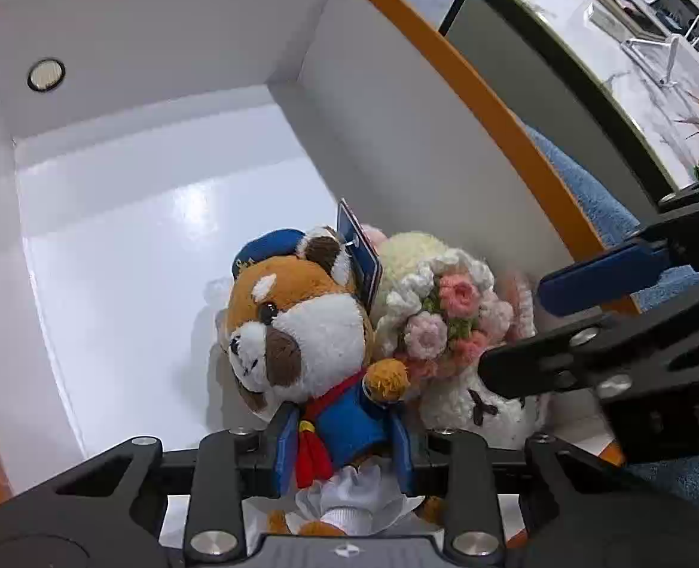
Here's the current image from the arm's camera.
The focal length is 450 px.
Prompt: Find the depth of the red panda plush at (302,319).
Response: Somewhere near 131 mm.

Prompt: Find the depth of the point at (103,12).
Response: Somewhere near 165 mm.

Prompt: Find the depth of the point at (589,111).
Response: Somewhere near 543 mm.

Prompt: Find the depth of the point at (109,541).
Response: Somewhere near 52 mm.

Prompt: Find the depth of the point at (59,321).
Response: Somewhere near 195 mm.

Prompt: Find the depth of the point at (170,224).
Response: Somewhere near 238 mm.

